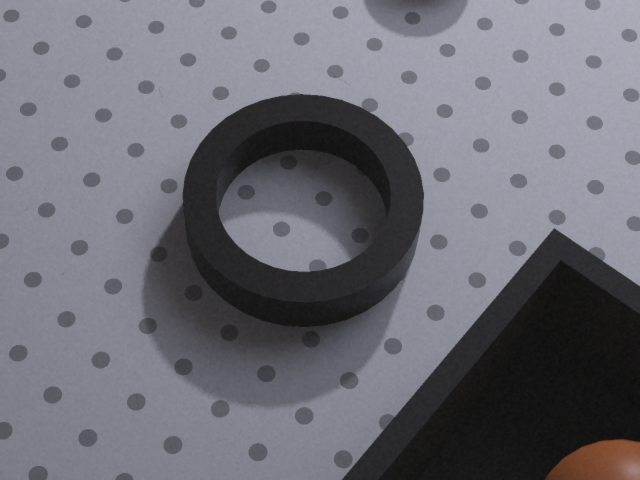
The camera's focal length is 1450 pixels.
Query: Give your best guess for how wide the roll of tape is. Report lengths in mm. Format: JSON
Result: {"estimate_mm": 103}
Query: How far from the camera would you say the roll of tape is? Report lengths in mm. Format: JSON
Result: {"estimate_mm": 655}
